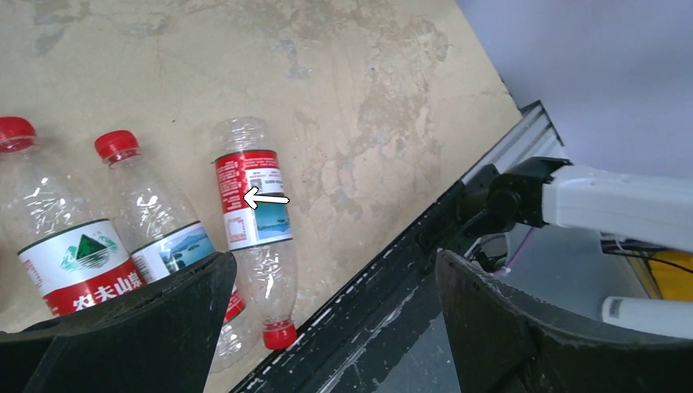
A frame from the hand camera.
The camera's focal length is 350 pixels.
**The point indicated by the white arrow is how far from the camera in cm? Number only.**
32.7

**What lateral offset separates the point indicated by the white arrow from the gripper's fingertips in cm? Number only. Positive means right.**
-9.0

